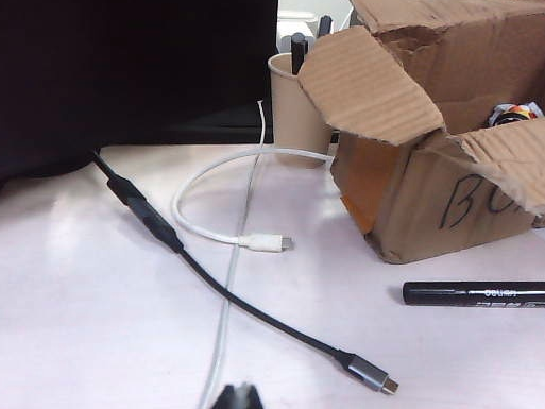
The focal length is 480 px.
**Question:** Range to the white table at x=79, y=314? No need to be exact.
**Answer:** ~30 centimetres

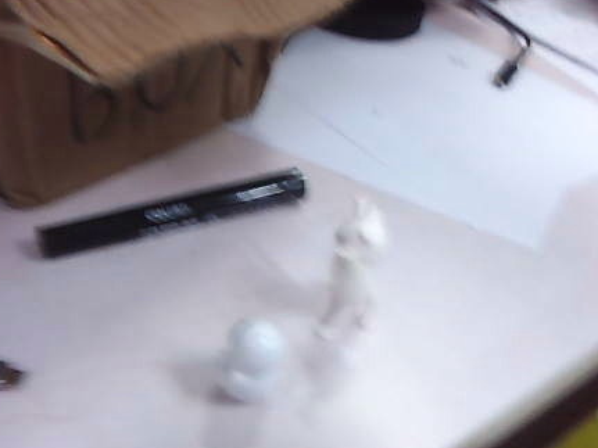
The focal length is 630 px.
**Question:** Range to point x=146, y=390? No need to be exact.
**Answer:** ~24 centimetres

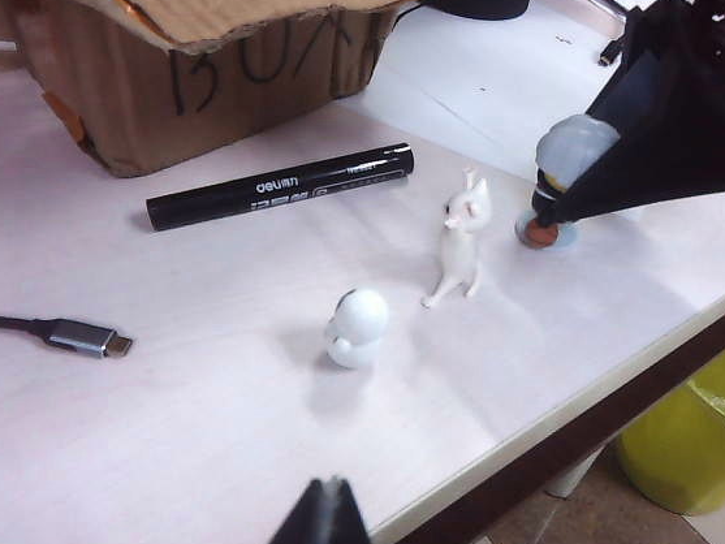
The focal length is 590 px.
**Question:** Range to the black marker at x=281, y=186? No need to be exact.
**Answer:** ~30 centimetres

